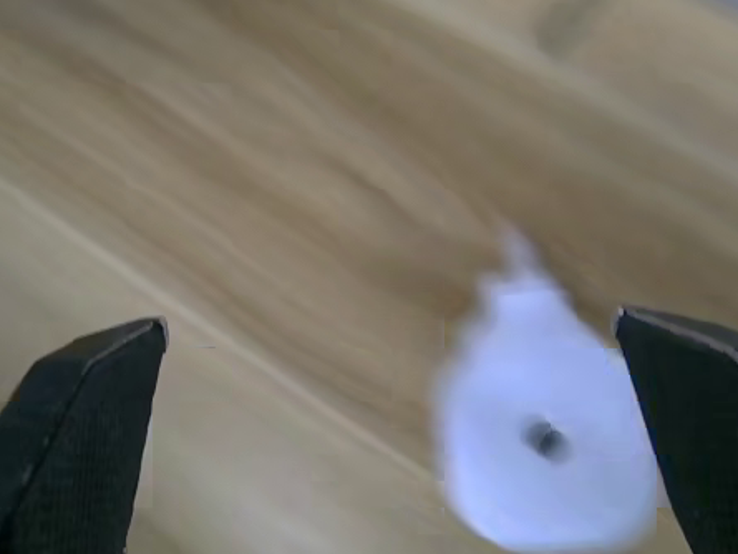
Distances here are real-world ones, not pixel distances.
<question>Straight-line distance, point (214,528) to point (587,55)? No need to be exact. Say it as you would aloud.</question>
<answer>twenty centimetres</answer>
<question>Work out how far point (214,528) is from the camera's viewpoint. No need to be exact. Say it as you would aloud.</question>
<answer>twenty centimetres</answer>
<question>Please determine how far apart point (640,63) and point (281,133) are. No need to be exact. Say it as you would aloud.</question>
<answer>twelve centimetres</answer>
